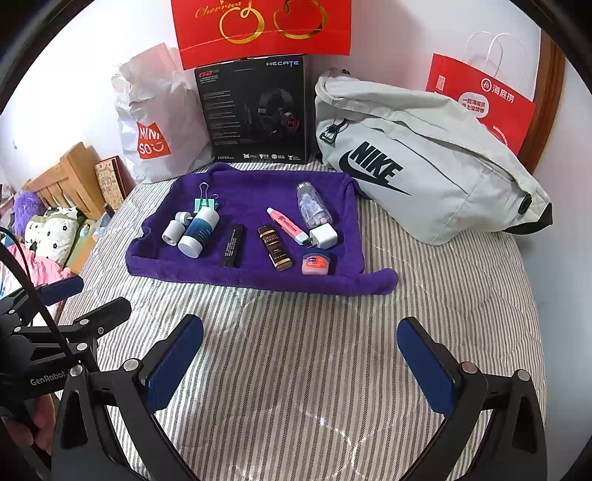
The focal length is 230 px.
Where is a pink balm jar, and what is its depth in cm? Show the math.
Pixel: (317, 261)
Edge pixels: (302, 261), (329, 262)
Size in pixels = sqrt((329 - 302)**2 + (262 - 261)**2) = 27 px
Real size ~ 3.4 cm
Distance = focal length * real size / size in pixels = 230 * 3.4 / 27 = 29.0 cm
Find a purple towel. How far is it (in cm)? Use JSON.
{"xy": [247, 192], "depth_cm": 39.3}
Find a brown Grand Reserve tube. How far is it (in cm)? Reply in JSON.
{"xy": [270, 238], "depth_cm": 31.7}
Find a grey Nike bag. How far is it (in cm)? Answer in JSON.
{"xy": [416, 151], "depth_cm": 26.0}
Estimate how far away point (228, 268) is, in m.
0.262
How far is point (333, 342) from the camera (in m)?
0.243
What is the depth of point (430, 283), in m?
0.279
